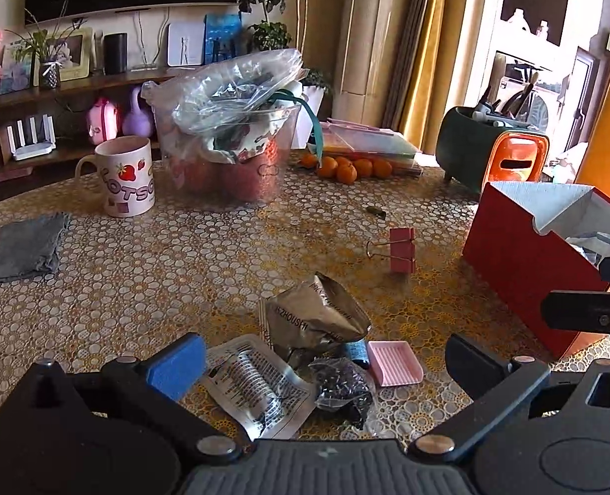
**If you measured straight from the patterned tablecloth at (131, 273) to the small pink tray at (395, 363) with a ruler, what would you get?
A. 20.1 inches
B. 6.6 inches
C. 11.5 inches
D. 3.8 inches**
C.

**Of the two, the patterned tablecloth at (131, 273) and the small pink tray at (395, 363), which is closest to the camera?
A. the patterned tablecloth
B. the small pink tray**
B.

**how far away is the point at (315, 361) from the camera in this shot
A. 45.1 inches
B. 21.9 inches
C. 10.6 inches**
C.

